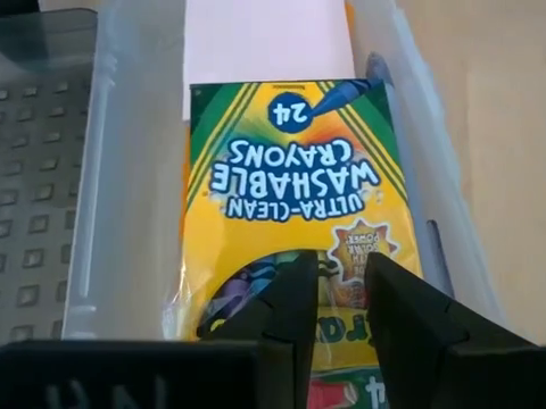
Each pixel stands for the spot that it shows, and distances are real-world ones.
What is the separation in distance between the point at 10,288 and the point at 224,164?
0.14 m

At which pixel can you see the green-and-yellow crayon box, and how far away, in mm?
(296, 194), 109 mm

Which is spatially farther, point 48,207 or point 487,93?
point 48,207

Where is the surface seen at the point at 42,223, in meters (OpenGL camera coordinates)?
(-0.113, -0.009, -0.193)

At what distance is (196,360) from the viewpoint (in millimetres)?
35

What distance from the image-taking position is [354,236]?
10.0 centimetres

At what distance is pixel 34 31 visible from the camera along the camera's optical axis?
0.743 ft

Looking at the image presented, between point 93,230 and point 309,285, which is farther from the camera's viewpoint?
point 93,230

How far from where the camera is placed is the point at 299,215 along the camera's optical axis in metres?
0.11

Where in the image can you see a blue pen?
(432,247)

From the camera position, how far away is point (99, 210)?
18.6 cm

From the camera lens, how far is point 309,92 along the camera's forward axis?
12.5 centimetres

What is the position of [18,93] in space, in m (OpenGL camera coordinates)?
(-0.148, 0.065, -0.230)

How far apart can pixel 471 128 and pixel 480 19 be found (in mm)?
62

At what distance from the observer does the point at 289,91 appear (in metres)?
0.13

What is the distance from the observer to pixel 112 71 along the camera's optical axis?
0.22 metres

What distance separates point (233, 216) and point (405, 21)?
5.62 inches

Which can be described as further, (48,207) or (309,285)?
(48,207)

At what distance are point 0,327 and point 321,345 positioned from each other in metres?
0.16
